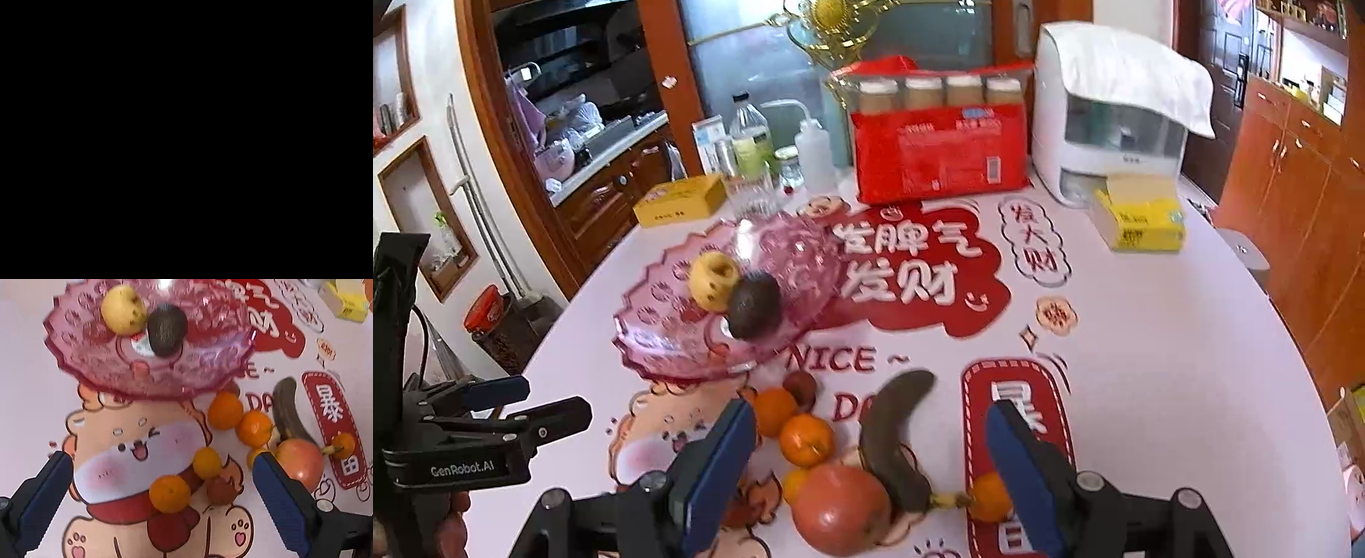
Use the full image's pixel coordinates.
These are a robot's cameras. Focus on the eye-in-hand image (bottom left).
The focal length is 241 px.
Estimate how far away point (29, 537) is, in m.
0.064
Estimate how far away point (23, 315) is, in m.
0.371
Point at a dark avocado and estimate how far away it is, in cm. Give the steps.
Location: (166, 329)
Edge pixels: (147, 330), (187, 330)
Apparent size = 187 − 147 = 40 px
Real size ≈ 5.4 cm
Distance from the camera = focal length × real size / apparent size = 241 × 5.4 / 40 = 32.5 cm
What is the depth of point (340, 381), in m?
0.359
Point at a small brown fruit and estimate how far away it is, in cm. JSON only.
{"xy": [221, 490], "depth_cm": 22.3}
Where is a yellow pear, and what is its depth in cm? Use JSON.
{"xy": [122, 309], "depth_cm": 30.6}
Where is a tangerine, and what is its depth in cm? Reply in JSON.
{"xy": [170, 493], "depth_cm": 21.0}
